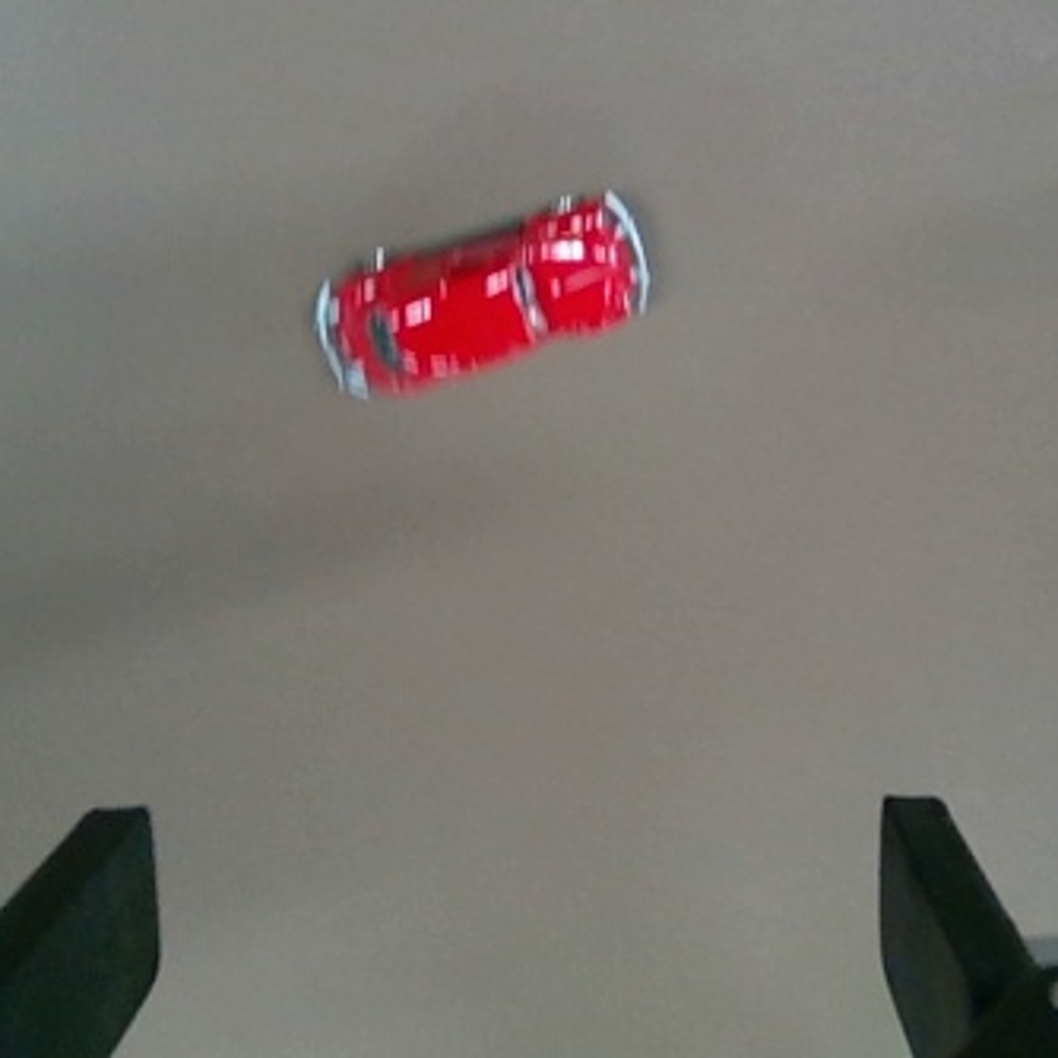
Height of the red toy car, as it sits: 2.7 cm.
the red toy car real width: 4.7 cm.
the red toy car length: 12.0 cm.
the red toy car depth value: 42.6 cm.
